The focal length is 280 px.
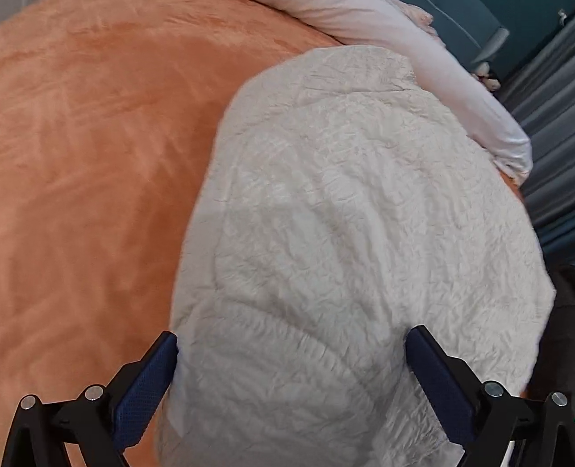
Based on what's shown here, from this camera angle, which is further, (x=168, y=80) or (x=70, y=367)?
(x=168, y=80)

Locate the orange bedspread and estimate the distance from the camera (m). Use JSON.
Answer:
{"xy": [69, 170], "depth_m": 0.169}

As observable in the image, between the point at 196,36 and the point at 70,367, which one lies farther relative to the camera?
the point at 196,36

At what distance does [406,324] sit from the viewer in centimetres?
10.5

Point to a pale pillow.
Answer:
[382,14]

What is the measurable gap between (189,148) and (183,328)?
17.6 centimetres

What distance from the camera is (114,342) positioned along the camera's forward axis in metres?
0.14

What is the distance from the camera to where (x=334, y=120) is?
143 mm

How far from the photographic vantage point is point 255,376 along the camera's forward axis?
92 millimetres

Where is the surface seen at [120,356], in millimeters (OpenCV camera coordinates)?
(-105, 73, 136)

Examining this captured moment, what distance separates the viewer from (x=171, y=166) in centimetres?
21.3

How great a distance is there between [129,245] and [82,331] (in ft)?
0.23

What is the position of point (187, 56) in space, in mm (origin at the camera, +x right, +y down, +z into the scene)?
(-132, -237, 293)

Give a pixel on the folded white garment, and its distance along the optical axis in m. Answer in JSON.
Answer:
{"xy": [350, 233], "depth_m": 0.116}

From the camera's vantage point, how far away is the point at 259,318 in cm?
10.0

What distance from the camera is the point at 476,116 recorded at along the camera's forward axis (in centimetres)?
63.9

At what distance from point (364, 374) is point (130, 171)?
21.4 cm

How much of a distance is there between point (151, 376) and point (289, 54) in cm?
48.8

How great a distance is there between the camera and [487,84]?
1341mm
